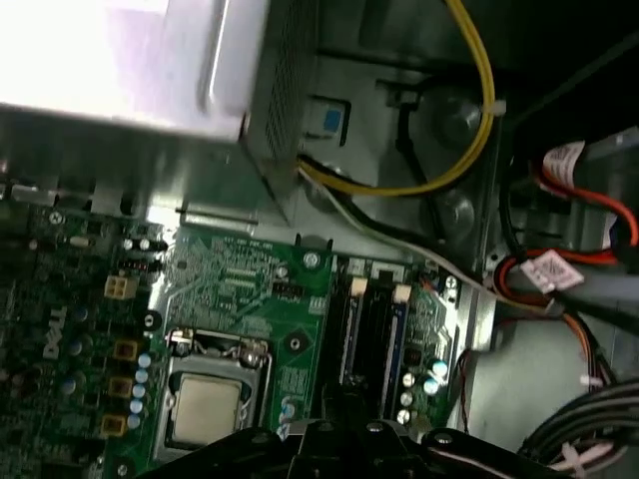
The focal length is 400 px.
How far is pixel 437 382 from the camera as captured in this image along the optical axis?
195 millimetres

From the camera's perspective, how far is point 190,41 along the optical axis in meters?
0.063

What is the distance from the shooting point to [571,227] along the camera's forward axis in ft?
0.696

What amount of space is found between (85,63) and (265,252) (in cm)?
14.5

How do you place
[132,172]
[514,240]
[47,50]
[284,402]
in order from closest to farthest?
1. [47,50]
2. [132,172]
3. [514,240]
4. [284,402]

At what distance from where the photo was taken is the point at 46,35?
2.49 inches

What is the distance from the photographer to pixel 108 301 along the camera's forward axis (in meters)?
0.200

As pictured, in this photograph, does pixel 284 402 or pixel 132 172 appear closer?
pixel 132 172

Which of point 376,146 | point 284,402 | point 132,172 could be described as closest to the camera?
point 132,172

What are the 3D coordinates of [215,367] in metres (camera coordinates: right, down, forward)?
(-0.051, 0.061, 0.195)

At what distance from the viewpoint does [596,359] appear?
16.8 cm

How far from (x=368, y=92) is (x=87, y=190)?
15.6 cm

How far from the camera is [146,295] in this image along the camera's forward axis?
0.201 meters

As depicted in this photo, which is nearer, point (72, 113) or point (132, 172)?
point (72, 113)

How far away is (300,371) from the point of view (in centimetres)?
20.0

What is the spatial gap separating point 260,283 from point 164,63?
148 millimetres

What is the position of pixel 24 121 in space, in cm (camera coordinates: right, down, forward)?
(-5.3, -2.2, 7.1)

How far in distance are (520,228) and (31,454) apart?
277mm

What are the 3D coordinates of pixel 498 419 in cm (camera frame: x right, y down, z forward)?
(10.0, 9.7, 21.7)

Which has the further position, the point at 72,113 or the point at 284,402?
the point at 284,402

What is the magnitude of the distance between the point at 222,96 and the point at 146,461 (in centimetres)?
20.1

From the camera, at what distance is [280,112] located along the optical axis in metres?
0.101

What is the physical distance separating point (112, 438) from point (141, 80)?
0.197m
